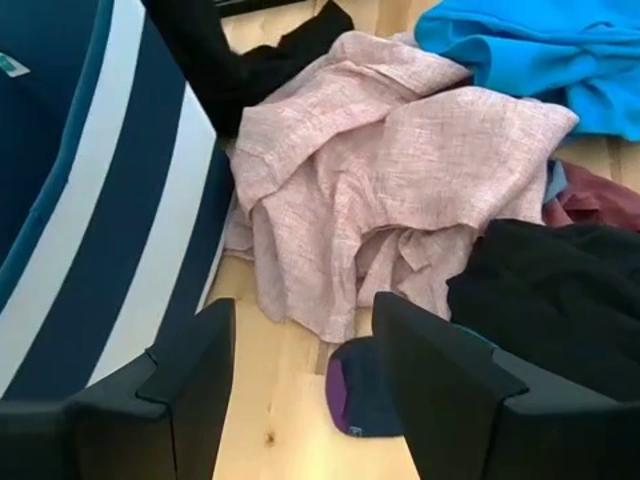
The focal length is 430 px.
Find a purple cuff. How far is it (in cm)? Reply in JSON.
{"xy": [336, 388], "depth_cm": 36.0}
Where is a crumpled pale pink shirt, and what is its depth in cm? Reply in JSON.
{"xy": [398, 175], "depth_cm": 36.2}
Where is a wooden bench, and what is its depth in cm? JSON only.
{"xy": [278, 402], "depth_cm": 38.2}
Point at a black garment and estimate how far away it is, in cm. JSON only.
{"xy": [584, 300], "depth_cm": 25.5}
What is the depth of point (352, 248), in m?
0.366
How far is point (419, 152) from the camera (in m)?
0.354
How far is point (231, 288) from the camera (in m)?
0.450
